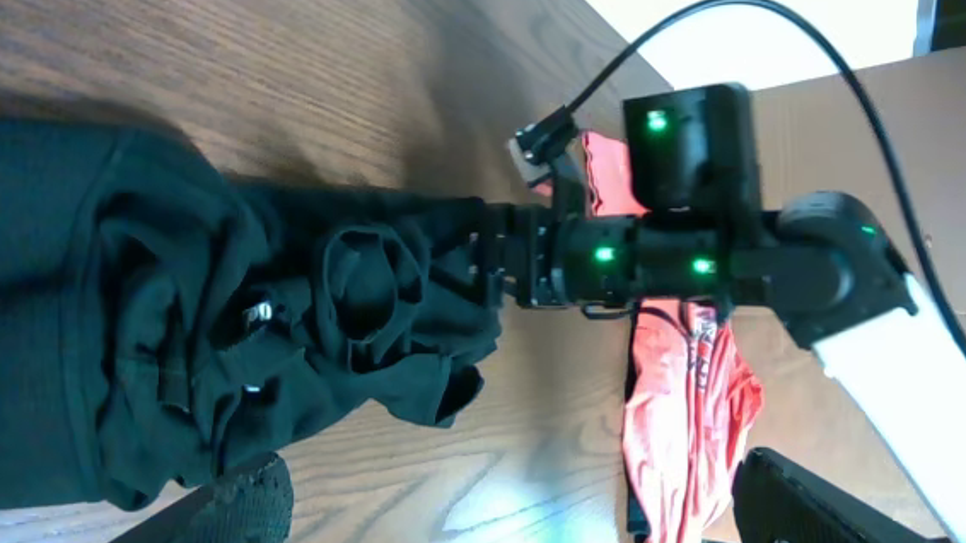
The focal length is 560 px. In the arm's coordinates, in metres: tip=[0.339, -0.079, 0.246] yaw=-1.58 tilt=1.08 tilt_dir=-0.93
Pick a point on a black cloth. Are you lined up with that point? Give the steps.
Black cloth: pixel (200, 308)
Where the gripper would land if lowered straight down: (33, 395)
Error right in the picture ≈ 0.057 m
Error up in the picture ≈ 0.039 m
Picture right, in the arm's axes = (cos(yaw), sin(yaw)) = (cos(-1.58), sin(-1.58)) = (-0.009, -1.000)
Picture up, in the arm's axes = (-sin(yaw), cos(yaw)) = (1.000, -0.009)
Move = error right × picture right + error up × picture up = 0.057 × (-0.009, -1.000) + 0.039 × (1.000, -0.009) = (0.038, -0.057) m
Goal = tip + move = (0.339, -0.079) + (0.038, -0.057) = (0.377, -0.136) m
Length of the move = √(0.038² + (-0.057)²) = 0.069 m
Lined up (within 0.02 m)? 0.069 ≥ 0.02, so no
